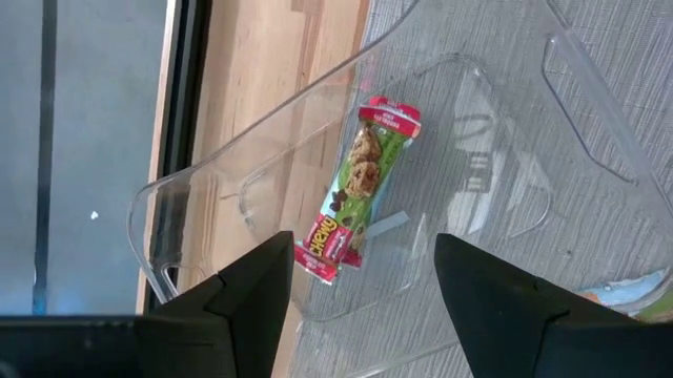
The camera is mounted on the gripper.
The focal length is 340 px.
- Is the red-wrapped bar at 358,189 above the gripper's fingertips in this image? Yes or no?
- yes
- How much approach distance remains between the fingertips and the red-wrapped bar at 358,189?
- roughly 0.127 metres
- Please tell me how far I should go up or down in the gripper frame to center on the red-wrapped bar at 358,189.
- 0.024 metres down
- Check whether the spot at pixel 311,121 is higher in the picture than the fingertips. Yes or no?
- yes
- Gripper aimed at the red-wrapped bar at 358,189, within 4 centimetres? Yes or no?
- yes
